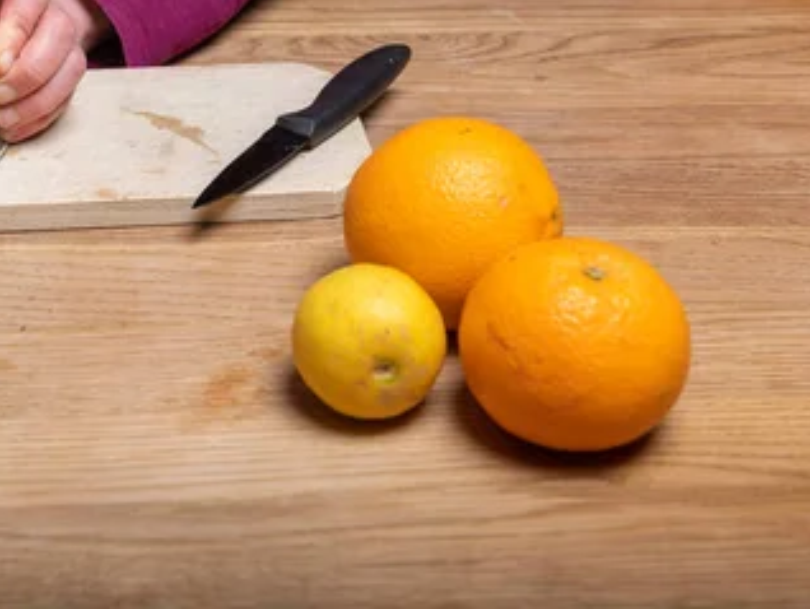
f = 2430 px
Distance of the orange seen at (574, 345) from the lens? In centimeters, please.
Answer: 89.4 centimeters
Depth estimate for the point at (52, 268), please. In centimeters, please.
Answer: 103.9 centimeters
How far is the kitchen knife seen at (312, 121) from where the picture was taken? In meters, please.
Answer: 1.110 meters
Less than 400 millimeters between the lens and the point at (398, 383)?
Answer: nope
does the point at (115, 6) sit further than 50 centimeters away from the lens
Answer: yep
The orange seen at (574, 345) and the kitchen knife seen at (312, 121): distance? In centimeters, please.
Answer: 24.7 centimeters
